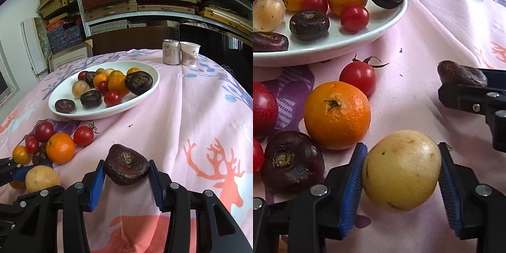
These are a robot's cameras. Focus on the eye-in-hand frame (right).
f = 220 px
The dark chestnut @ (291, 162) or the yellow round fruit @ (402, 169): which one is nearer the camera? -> yellow round fruit
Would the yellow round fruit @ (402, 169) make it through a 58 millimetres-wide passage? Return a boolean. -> true
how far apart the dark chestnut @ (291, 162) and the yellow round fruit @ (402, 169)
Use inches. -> 2.7
